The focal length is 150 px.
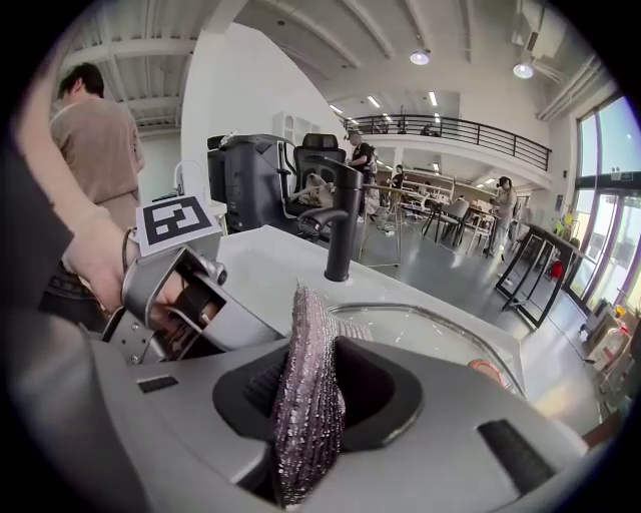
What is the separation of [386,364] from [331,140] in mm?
1698

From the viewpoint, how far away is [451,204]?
1831mm

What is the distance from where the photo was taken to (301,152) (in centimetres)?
127.7

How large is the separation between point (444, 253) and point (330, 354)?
232.8 cm

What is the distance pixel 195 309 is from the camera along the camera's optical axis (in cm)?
8.2

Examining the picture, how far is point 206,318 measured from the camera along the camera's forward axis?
0.08 meters

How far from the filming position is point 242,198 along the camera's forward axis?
1182 millimetres

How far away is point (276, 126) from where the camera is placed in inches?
77.03

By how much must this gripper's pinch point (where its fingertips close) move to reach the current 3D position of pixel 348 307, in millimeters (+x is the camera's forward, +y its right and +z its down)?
(89, 40, 10)

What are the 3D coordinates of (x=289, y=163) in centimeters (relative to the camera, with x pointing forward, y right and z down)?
(128.2, -31.6, -92.1)

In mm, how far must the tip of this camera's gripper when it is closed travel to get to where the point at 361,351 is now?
42

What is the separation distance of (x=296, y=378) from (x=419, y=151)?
5.66 metres

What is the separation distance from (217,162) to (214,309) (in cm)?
178.5

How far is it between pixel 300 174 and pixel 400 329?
150.9 centimetres

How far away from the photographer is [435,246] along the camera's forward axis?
193.1 centimetres

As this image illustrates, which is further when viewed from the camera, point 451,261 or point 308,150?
point 451,261

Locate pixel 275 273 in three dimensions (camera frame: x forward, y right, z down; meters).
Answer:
(0.276, -0.089, 0.024)

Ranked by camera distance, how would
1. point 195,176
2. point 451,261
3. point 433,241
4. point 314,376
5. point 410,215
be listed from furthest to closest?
point 410,215 → point 433,241 → point 451,261 → point 195,176 → point 314,376

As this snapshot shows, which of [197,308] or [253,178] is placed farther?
[253,178]

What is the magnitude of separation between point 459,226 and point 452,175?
112.38 inches

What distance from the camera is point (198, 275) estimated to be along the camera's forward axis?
0.294ft

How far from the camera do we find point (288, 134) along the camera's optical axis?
2102 millimetres

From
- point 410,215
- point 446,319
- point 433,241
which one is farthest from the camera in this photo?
point 410,215

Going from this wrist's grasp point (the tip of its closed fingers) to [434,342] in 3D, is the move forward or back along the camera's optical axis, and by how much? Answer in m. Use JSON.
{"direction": "forward", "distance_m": 0.046}

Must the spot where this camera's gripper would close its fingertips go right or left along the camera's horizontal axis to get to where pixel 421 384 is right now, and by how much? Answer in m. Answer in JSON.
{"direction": "right", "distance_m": 0.045}

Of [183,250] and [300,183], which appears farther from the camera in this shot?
[300,183]

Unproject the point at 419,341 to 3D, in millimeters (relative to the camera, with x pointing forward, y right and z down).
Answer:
(157, 121, 102)
